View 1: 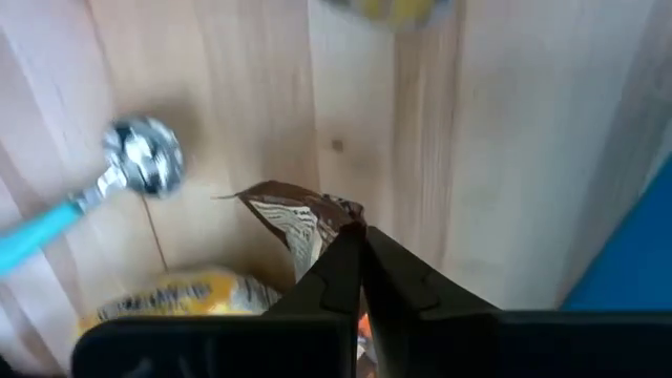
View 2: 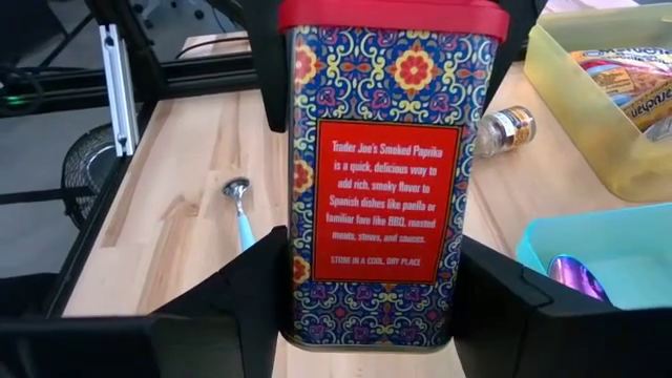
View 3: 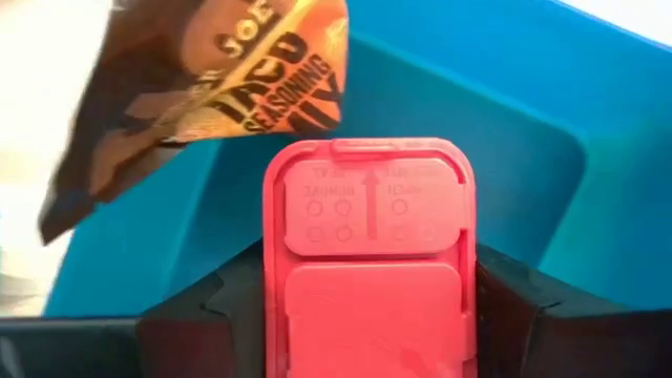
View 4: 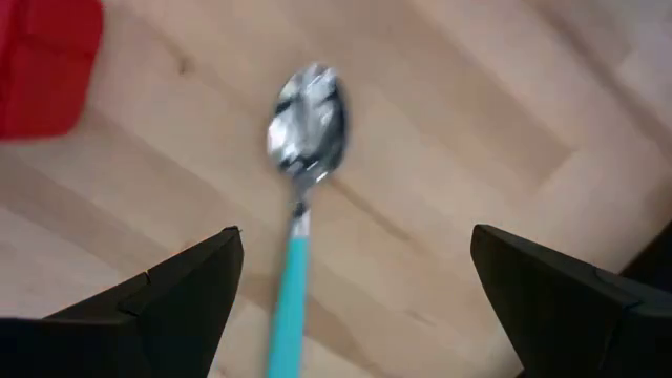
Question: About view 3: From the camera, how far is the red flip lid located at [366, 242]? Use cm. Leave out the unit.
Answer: 7.6

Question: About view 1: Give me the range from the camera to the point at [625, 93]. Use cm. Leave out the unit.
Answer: 12.0

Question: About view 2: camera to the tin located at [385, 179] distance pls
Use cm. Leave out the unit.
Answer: 7.4

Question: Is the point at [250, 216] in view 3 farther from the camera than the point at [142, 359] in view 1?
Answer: Yes

